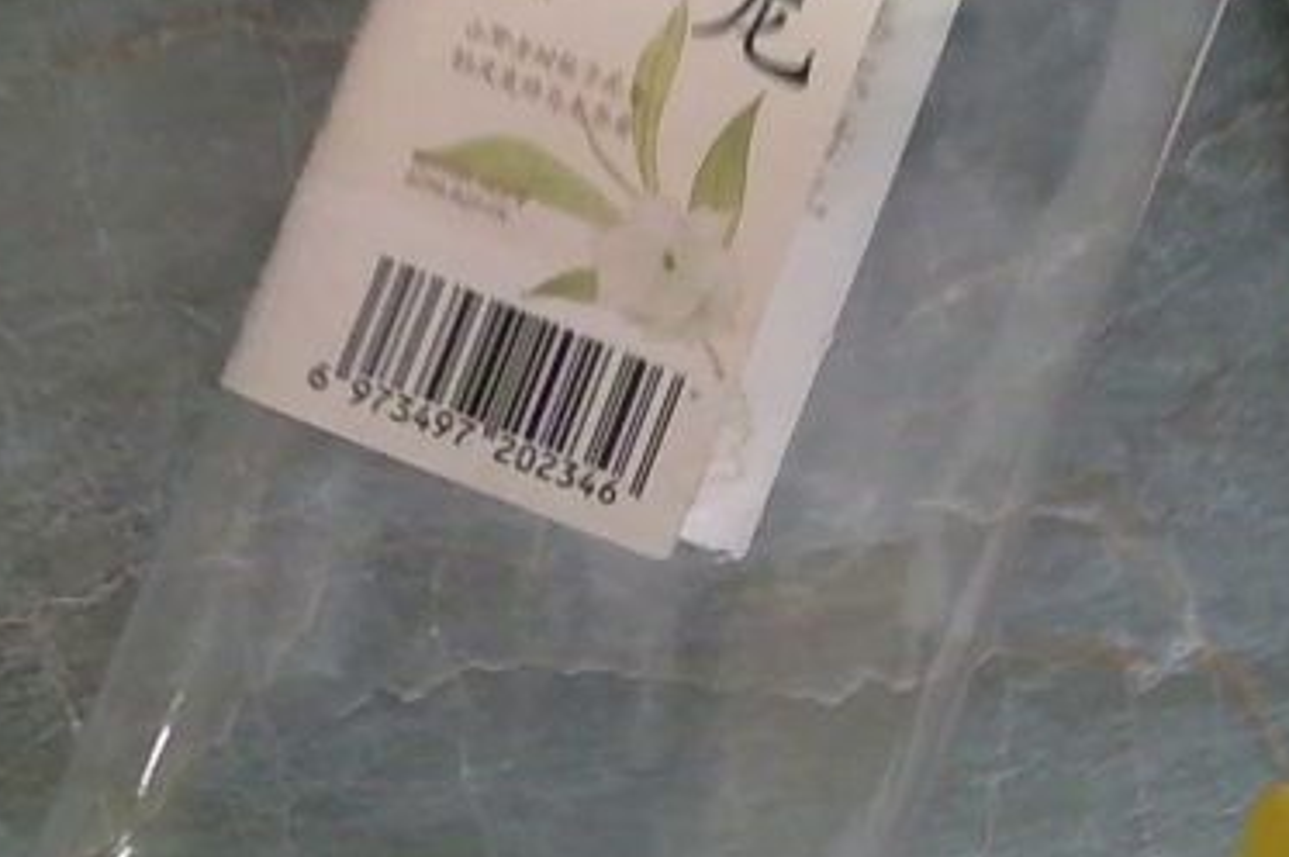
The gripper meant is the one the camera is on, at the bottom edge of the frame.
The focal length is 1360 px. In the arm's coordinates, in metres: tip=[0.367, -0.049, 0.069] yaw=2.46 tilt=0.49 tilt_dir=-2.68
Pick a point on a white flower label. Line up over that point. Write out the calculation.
White flower label: at (558, 198)
Going straight down, the gripper lands at: (447, 649)
Error right in the image ≈ 0.003 m
Error up in the image ≈ 0.046 m
Image right, in the arm's axes = (cos(yaw), sin(yaw)) = (cos(2.46), sin(2.46)) = (-0.777, 0.630)
Image up, in the arm's axes = (-sin(yaw), cos(yaw)) = (-0.630, -0.777)
Move = error right × image right + error up × image up = 0.003 × (-0.777, 0.630) + 0.046 × (-0.630, -0.777) = (-0.031, -0.034) m
Goal = tip + move = (0.367, -0.049) + (-0.031, -0.034) = (0.336, -0.083) m
Length of the move = √((-0.031)² + (-0.034)²) = 0.046 m
Already lined up (within 0.02 m)? 0.046 ≥ 0.02, so no
